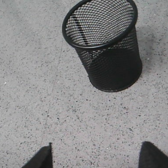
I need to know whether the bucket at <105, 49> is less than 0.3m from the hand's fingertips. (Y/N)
Y
